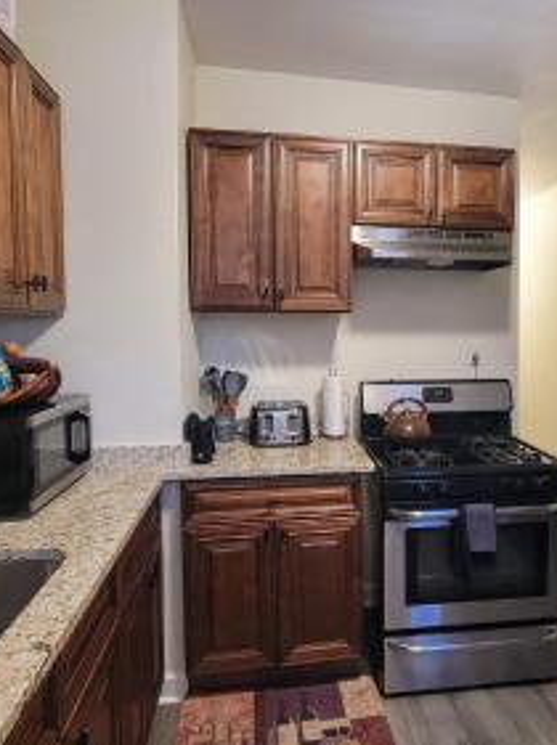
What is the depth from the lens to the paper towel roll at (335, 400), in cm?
273.8
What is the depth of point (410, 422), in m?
2.711
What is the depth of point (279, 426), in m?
2.584
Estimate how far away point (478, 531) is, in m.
2.234
